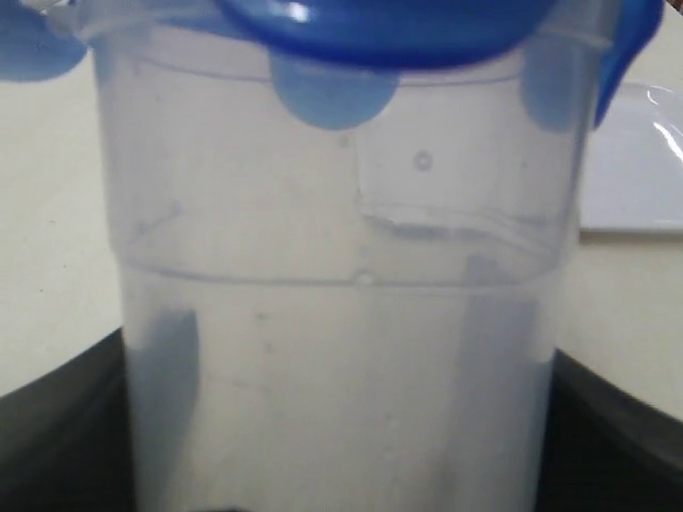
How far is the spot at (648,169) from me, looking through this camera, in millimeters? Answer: 338 millimeters
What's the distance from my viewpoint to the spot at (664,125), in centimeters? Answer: 38.2 centimeters
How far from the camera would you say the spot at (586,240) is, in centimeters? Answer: 28.6 centimeters
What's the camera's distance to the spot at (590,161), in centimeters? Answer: 34.3 centimeters
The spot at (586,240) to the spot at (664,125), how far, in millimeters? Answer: 162 millimeters
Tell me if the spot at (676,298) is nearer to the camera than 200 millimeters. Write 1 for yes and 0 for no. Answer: 0
